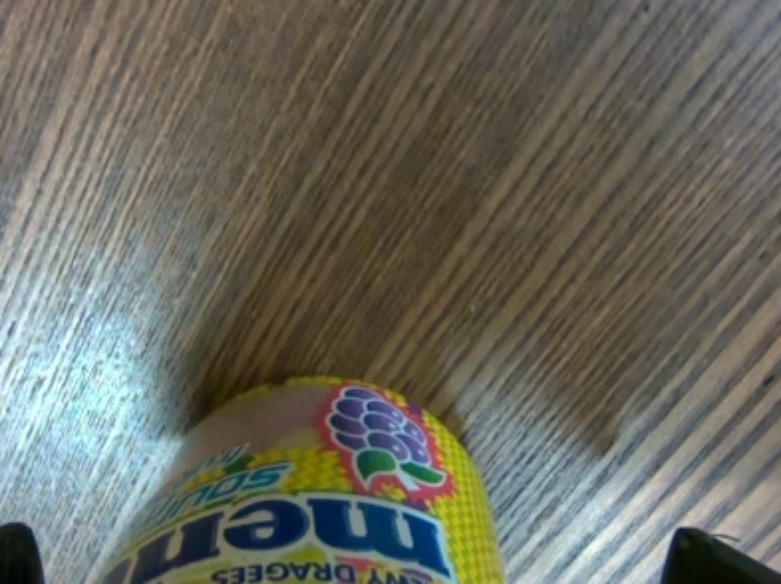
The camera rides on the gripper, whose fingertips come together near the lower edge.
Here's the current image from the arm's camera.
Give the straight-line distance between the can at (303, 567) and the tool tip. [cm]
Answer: 2.7
